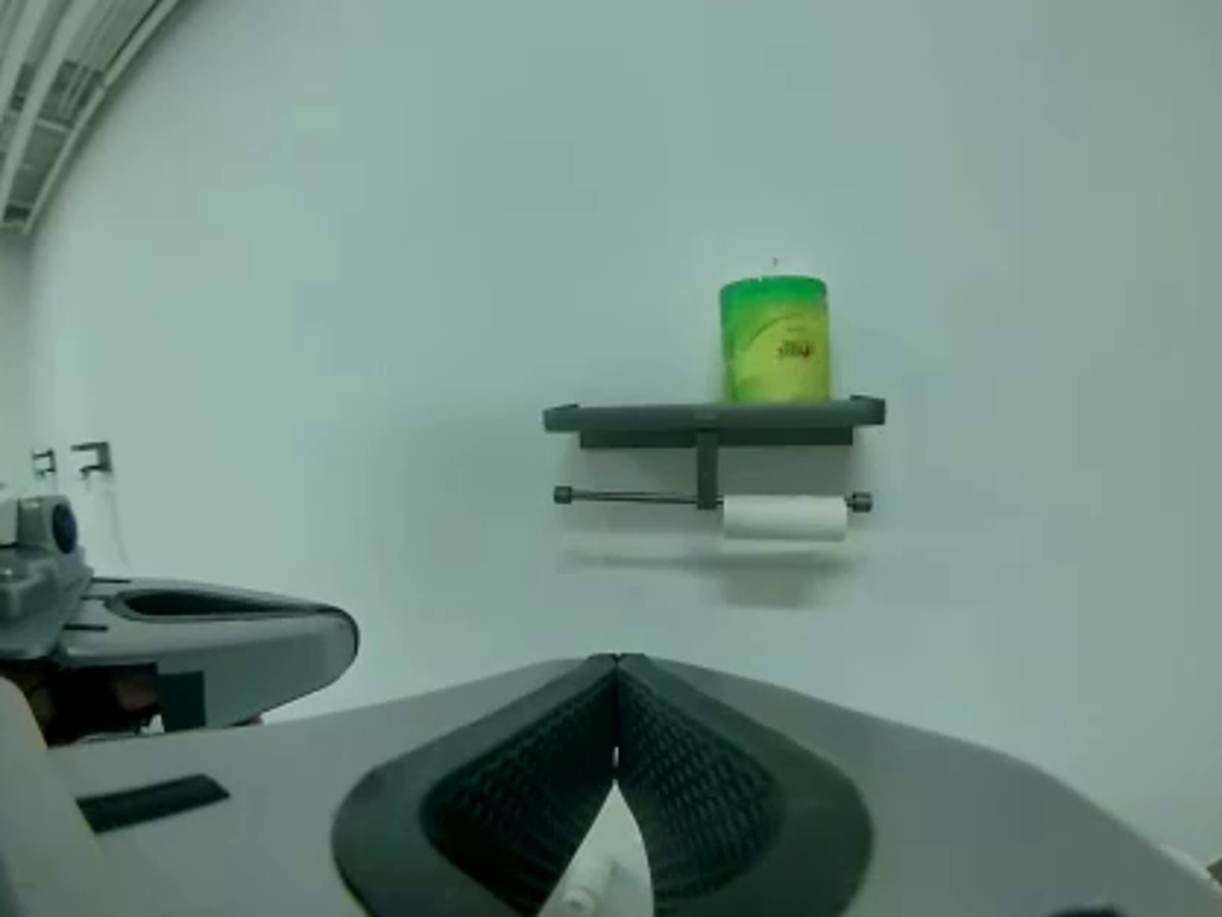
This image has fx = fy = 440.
the green roll grasp width - 9.1 centimetres.
camera depth of the green roll - 33.7 centimetres.
